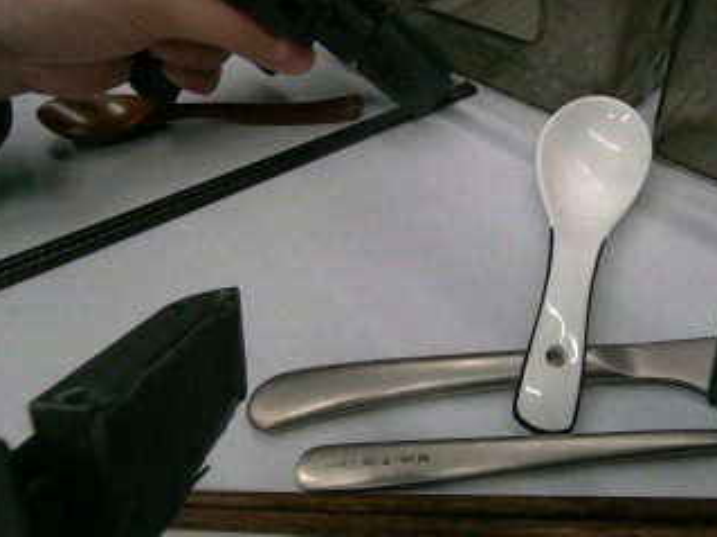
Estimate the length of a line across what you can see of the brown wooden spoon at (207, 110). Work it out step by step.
Real span ≈ 17.4 cm
Edges: (44, 125), (360, 96)
Span in the image = √((360 - 44)² + (125 - 96)²) = 317 px
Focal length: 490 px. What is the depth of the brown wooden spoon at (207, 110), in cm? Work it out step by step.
Depth = focal length × real span / span in the image = 490 × 17.4 / 317 = 26.9 cm
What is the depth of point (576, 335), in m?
0.139
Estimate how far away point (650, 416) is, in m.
0.134
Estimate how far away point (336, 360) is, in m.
0.159
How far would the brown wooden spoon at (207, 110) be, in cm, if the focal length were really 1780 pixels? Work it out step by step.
Depth = focal length × real span / span in the image = 1780 × 17.4 / 317 = 97.7 cm
